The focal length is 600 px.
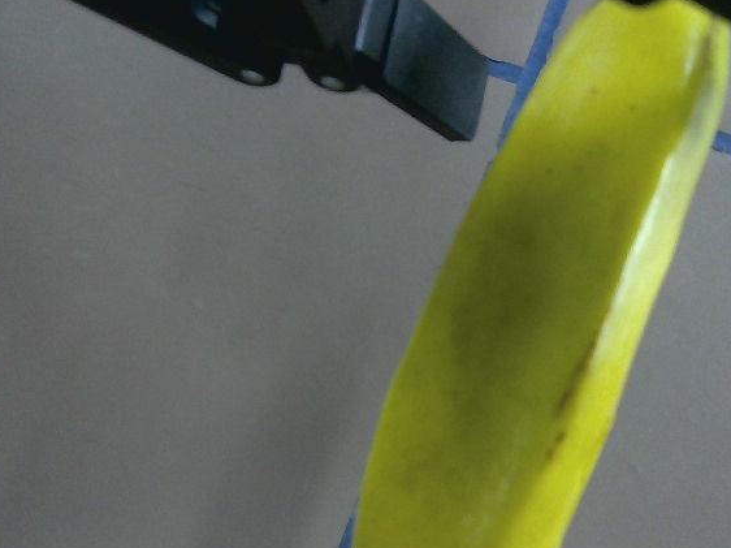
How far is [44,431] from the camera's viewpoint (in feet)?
0.984

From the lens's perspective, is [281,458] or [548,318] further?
[281,458]

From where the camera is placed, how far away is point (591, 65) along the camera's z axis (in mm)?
121

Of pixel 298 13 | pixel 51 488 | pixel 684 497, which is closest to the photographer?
pixel 298 13

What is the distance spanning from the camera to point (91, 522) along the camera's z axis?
0.955 ft

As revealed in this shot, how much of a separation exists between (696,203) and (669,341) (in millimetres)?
68

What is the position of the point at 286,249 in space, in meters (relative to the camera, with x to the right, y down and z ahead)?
(-0.040, -0.012, 0.303)

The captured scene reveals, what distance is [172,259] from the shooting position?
308 millimetres

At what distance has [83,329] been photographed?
1.004 ft

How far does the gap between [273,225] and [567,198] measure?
0.212 m

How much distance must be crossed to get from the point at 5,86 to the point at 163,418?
20.3 cm

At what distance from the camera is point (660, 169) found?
0.108 meters

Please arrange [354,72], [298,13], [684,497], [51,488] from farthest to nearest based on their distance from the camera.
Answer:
[51,488] > [684,497] > [354,72] > [298,13]

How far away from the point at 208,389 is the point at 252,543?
7.4cm

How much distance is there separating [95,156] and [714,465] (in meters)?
0.339

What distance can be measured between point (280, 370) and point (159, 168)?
0.124 m

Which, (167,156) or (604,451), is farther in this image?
(167,156)

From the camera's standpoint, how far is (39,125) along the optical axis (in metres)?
0.327

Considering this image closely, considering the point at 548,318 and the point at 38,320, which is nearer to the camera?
the point at 548,318

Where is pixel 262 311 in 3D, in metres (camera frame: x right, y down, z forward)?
(-0.051, 0.019, 0.299)

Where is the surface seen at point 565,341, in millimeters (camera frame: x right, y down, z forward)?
(36, 12, 108)

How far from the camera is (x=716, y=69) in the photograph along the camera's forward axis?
4.59 inches

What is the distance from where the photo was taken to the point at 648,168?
109 mm
